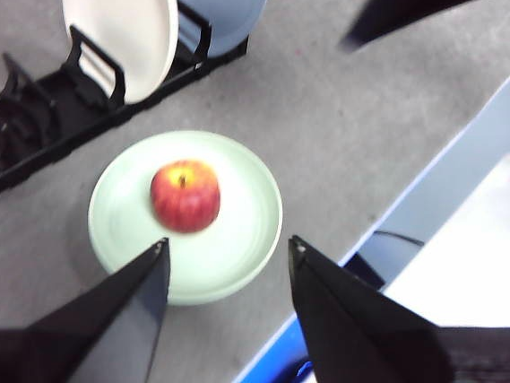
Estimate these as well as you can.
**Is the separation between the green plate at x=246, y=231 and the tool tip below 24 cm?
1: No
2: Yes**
1

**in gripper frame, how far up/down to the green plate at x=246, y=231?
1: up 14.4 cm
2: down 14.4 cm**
2

